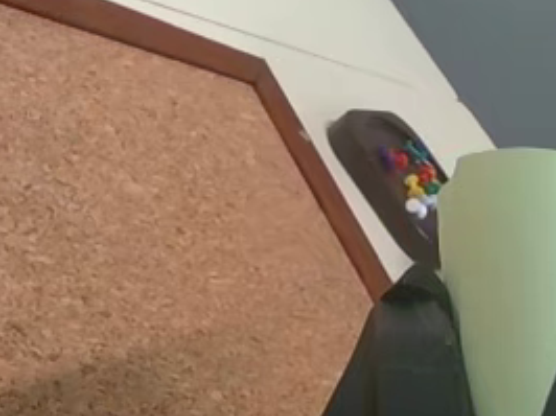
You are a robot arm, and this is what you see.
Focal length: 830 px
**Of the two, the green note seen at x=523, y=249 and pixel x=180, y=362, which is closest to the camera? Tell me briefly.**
The green note seen at x=523, y=249, I think.

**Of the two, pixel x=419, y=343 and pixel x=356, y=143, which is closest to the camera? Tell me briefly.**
Pixel x=419, y=343, I think.

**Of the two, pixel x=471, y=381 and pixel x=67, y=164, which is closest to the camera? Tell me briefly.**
Pixel x=471, y=381, I think.

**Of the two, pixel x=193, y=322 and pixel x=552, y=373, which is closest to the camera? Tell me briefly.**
Pixel x=552, y=373, I think.

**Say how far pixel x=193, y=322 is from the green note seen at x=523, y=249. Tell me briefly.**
Estimated: 15.0 cm.

